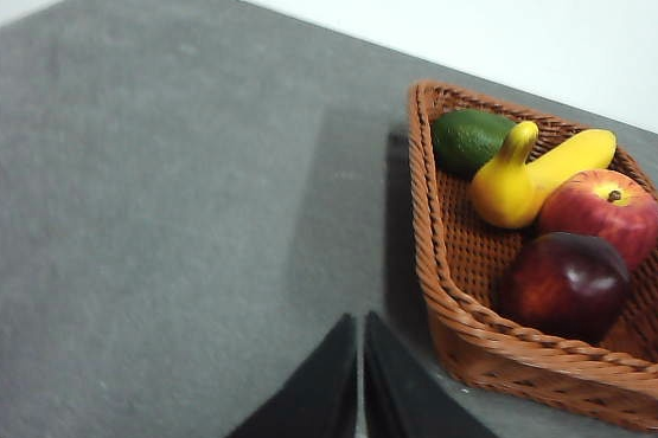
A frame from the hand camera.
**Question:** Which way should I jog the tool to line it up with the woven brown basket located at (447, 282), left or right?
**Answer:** right

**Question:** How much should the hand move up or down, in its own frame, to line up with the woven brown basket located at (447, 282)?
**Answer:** down 4.5 cm

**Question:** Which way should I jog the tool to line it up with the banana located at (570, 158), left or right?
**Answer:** right

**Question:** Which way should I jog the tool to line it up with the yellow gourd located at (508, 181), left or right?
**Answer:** right

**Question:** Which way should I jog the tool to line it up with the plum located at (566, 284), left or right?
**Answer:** right

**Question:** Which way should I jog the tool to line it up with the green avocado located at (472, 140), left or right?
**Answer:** right

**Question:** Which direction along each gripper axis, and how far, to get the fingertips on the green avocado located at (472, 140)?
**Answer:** right 8.4 cm, then down 3.1 cm, then forward 29.7 cm

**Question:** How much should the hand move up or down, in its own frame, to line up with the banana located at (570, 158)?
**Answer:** down 4.2 cm

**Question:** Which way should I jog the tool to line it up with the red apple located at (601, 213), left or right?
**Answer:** right

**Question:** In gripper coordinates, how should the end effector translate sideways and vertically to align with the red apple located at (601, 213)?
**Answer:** right 14.4 cm, then down 5.1 cm

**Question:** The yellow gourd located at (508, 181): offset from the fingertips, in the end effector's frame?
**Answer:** right 8.9 cm, then down 3.4 cm, then forward 20.8 cm

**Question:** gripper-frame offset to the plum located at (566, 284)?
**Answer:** right 10.0 cm, then down 6.2 cm, then forward 13.0 cm

